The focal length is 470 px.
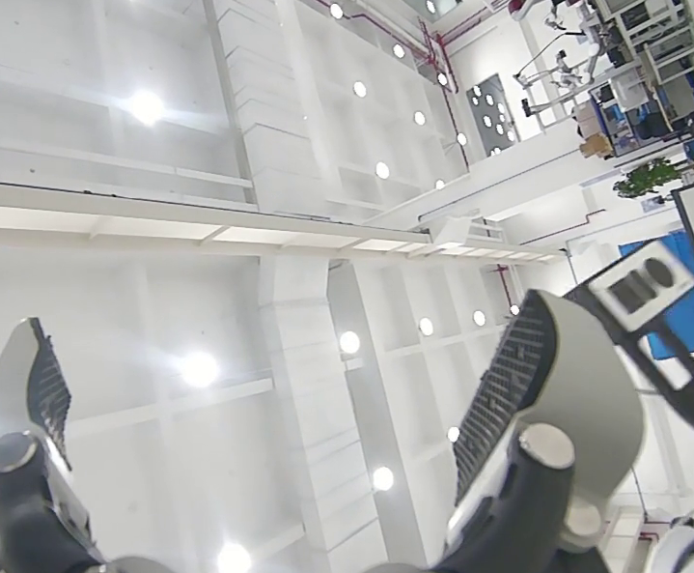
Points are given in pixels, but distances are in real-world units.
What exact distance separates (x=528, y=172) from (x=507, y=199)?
318 mm

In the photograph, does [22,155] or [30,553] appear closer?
[30,553]

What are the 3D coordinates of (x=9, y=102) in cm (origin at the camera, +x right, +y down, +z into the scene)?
(-239.6, -135.7, 284.6)

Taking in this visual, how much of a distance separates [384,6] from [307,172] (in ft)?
11.22

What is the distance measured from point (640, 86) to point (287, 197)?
3361mm

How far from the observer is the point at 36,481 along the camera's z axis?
0.235 feet

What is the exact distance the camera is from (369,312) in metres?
4.81

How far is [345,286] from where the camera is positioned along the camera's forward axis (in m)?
4.80

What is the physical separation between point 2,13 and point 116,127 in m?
1.17

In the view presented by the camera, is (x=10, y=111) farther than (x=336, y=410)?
No

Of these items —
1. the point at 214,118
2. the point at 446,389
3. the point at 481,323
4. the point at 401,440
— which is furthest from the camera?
the point at 481,323

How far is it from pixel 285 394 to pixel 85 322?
177.2 centimetres

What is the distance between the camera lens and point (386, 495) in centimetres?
445.9

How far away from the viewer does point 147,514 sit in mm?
3006

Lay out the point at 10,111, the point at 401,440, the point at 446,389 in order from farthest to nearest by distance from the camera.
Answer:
the point at 446,389, the point at 401,440, the point at 10,111

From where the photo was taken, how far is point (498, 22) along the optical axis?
6.42 meters

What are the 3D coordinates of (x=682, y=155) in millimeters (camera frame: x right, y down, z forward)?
(3093, -1226, 4829)

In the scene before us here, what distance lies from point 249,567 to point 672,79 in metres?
5.45

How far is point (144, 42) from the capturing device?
3816 mm

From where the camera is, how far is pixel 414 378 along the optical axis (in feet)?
16.26

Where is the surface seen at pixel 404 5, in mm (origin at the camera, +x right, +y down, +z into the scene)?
(830, -3981, 6714)

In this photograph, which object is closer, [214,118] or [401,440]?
[214,118]

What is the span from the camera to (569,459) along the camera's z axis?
0.268ft
